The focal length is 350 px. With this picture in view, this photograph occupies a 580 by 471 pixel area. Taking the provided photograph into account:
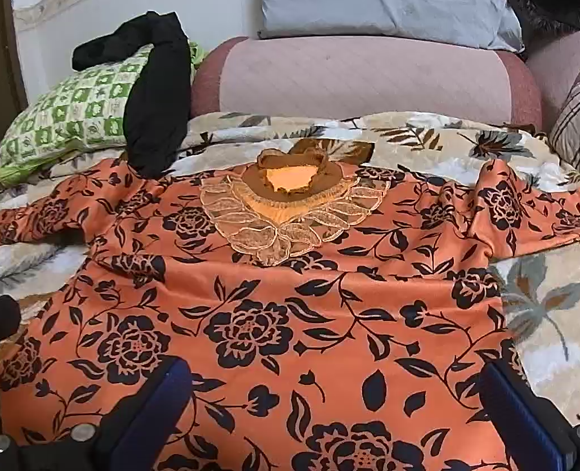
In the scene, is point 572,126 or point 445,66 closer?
point 572,126

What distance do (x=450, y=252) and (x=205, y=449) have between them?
28.7cm

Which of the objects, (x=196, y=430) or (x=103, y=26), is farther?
(x=103, y=26)

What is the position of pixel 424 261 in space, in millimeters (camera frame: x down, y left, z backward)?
(25, -131, -320)

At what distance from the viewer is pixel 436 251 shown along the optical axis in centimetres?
32.3

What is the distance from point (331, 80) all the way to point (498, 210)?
1.466ft

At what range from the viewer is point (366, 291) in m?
0.283

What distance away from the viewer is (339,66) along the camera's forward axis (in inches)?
25.79

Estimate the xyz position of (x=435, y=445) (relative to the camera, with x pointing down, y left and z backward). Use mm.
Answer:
(135, -90, -178)

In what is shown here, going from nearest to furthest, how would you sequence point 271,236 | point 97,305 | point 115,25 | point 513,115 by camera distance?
point 97,305, point 271,236, point 513,115, point 115,25

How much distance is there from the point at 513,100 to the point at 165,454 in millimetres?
813

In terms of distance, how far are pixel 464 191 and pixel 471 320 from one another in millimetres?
241

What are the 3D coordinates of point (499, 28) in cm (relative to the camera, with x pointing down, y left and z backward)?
(-52.8, -49.4, -63.0)

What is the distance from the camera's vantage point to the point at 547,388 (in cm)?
19.6

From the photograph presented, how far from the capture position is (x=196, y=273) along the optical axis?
1.022 feet

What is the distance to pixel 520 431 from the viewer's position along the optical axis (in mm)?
66

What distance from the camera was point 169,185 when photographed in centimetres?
51.7

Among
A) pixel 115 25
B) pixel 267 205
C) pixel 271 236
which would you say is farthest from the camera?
pixel 115 25

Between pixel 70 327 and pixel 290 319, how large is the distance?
22.5 cm

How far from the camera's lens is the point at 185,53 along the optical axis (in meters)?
0.715

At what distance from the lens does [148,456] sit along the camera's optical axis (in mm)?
74

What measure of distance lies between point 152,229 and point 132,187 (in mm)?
133

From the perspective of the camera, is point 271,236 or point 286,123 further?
point 286,123
